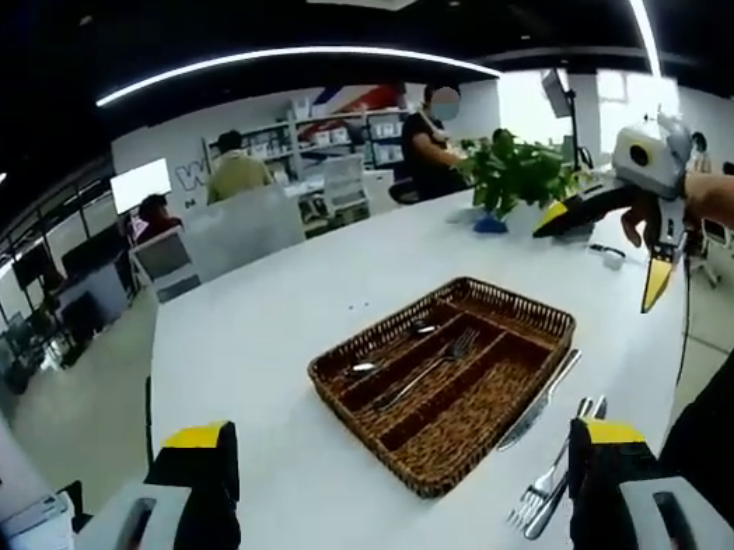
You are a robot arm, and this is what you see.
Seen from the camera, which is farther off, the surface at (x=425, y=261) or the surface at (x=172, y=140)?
The surface at (x=172, y=140)
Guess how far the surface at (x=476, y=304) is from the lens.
1.8 feet
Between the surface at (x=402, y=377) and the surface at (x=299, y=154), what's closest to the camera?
The surface at (x=402, y=377)
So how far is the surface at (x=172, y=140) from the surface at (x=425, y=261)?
15.9 feet
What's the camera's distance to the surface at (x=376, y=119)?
15.3 feet
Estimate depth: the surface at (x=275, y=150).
14.6 feet
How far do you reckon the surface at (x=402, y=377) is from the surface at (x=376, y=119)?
16.8 feet
